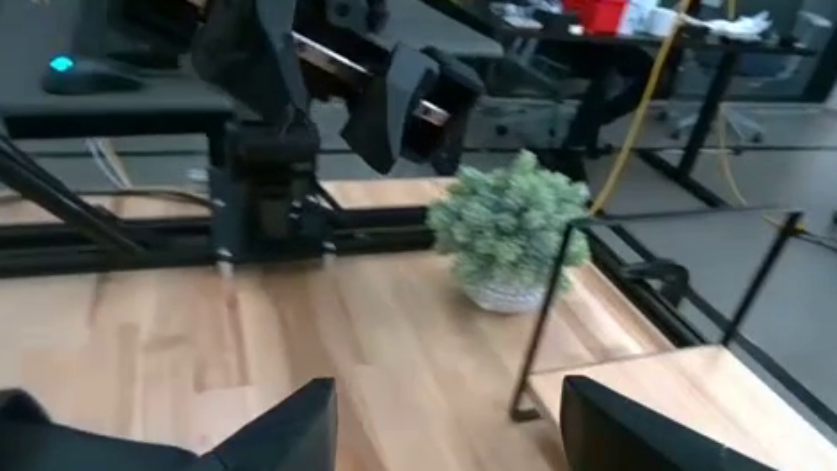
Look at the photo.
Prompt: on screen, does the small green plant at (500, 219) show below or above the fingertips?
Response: In the photo, the small green plant at (500, 219) is above the fingertips.

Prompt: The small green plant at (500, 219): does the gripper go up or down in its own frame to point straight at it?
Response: The gripper should go down.

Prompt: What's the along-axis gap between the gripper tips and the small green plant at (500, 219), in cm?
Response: Approx. 40.3 cm.

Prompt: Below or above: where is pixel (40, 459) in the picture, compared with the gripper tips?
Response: In the picture, pixel (40, 459) is below the gripper tips.

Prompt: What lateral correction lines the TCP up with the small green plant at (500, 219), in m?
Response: Around 0.074 m right.

